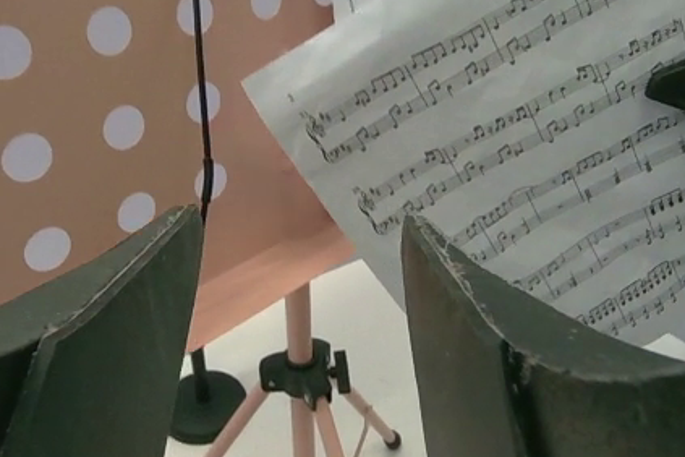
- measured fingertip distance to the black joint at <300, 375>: 14 inches
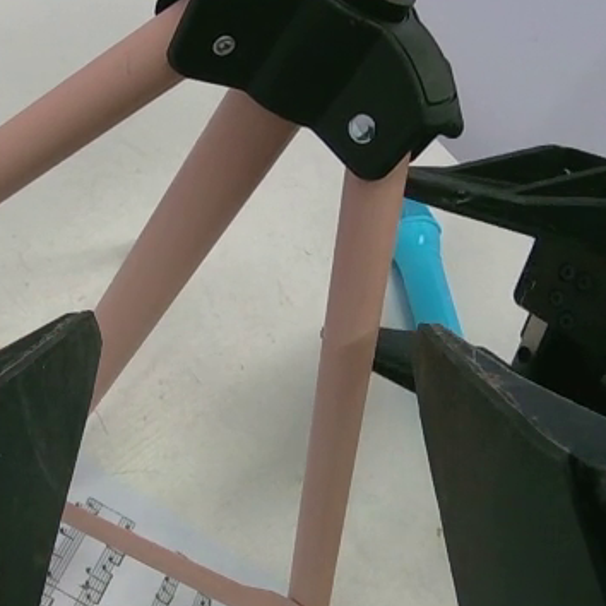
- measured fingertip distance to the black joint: 3 inches
